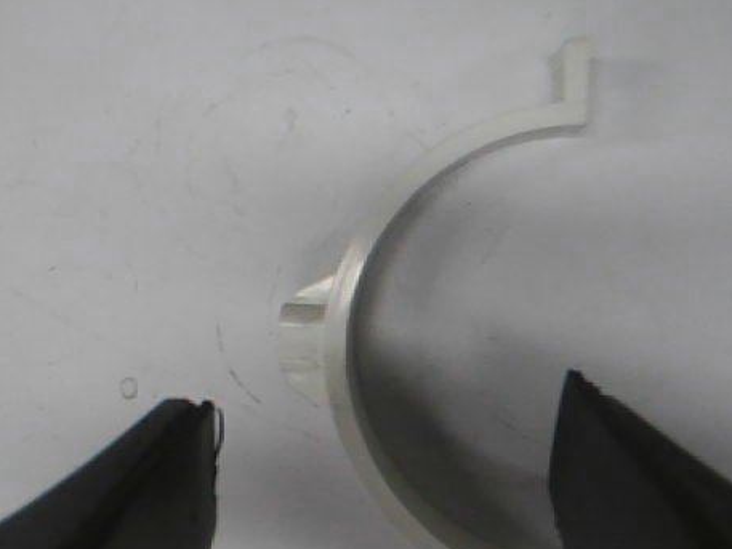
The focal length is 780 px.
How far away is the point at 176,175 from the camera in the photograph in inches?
8.40

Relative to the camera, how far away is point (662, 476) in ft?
0.29

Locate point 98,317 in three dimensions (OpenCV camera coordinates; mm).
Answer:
(-72, 12, 215)

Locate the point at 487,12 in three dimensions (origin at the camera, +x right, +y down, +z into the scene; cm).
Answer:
(3.2, -6.9, 20.6)

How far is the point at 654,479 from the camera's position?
89 mm

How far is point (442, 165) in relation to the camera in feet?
0.68

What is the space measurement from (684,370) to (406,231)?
80mm

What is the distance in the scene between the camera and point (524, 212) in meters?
0.20

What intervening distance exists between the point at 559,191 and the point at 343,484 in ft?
0.32

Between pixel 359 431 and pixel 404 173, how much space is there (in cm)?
6.8

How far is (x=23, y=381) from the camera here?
0.22 meters

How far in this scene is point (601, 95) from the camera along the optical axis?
0.20 m

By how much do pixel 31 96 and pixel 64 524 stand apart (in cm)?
16.7

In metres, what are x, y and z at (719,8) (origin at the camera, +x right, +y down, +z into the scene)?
(0.091, -0.068, 0.201)

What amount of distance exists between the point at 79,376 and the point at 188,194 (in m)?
0.06

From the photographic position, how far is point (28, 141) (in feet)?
0.71

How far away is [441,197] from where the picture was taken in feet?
0.68

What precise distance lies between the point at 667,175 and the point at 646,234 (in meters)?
0.02
